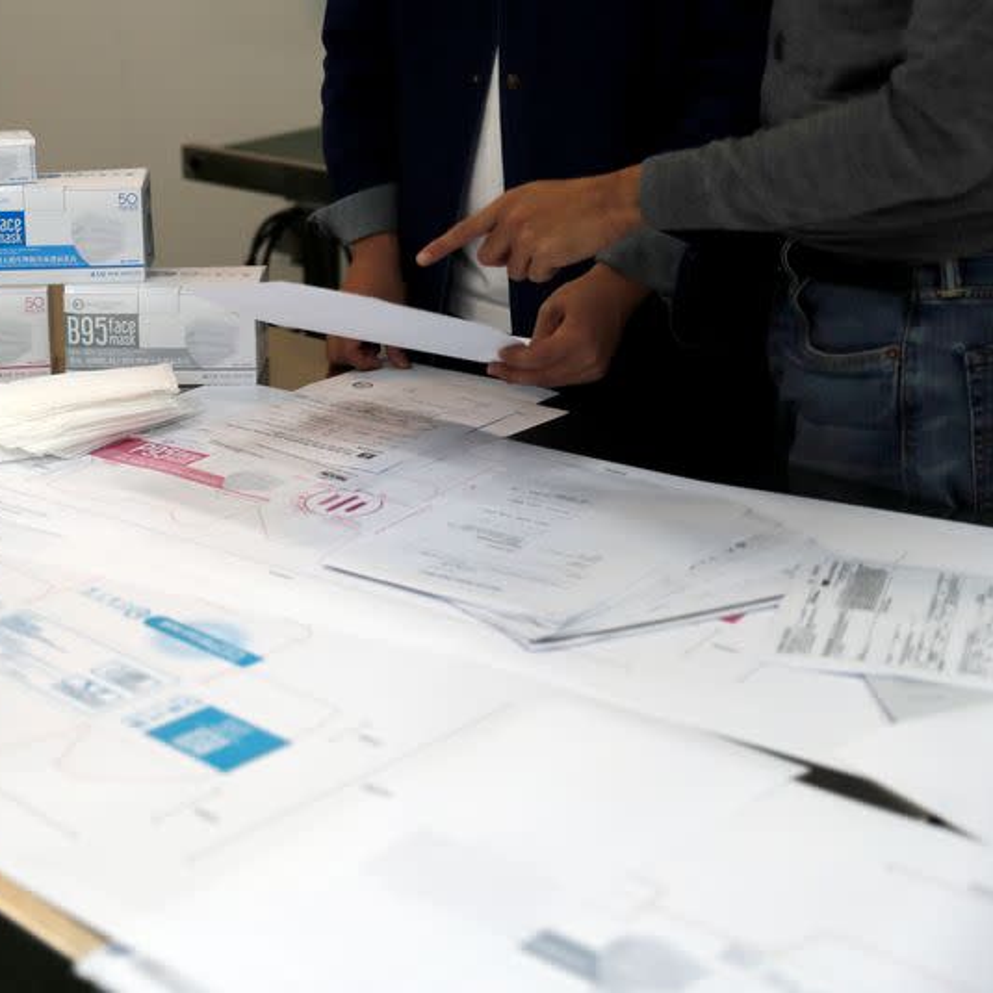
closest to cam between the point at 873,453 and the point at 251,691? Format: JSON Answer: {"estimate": "point at 251,691"}
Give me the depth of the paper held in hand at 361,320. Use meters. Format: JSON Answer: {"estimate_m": 1.83}
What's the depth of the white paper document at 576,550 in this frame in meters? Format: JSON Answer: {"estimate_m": 1.66}
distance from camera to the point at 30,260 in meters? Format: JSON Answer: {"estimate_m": 2.04}
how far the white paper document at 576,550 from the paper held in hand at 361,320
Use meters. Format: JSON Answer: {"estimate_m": 0.29}
